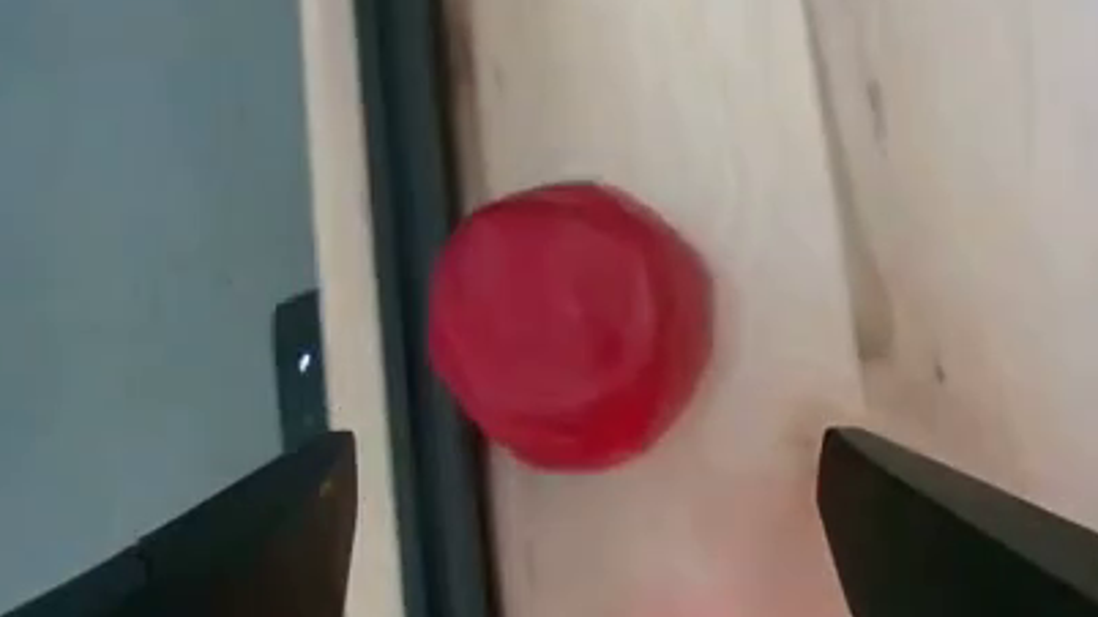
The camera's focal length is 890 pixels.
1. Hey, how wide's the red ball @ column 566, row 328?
~6.1 cm
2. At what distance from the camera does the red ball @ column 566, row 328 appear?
~17.7 cm
